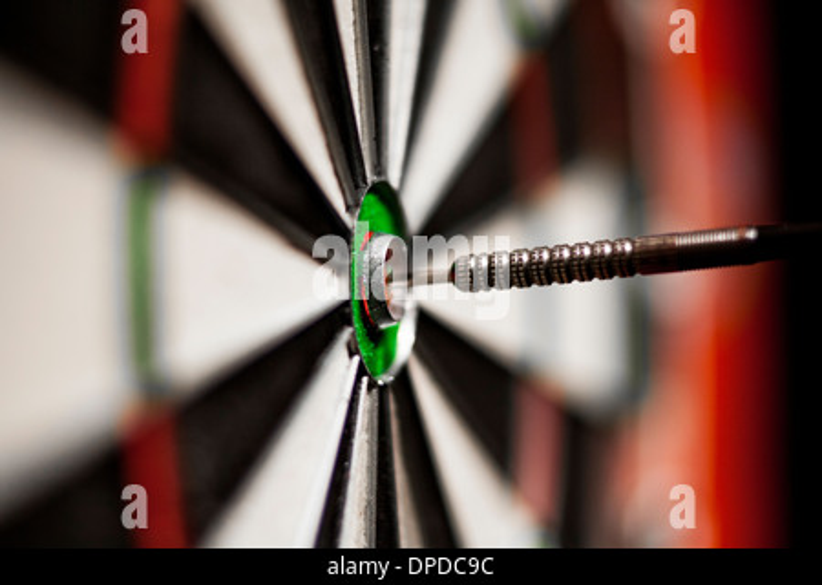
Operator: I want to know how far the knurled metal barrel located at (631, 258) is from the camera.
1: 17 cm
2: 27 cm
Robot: 1
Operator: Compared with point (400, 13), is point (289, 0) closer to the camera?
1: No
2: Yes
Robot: 2
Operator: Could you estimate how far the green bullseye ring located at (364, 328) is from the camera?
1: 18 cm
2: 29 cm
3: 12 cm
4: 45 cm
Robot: 1
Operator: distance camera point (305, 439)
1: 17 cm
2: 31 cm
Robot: 1
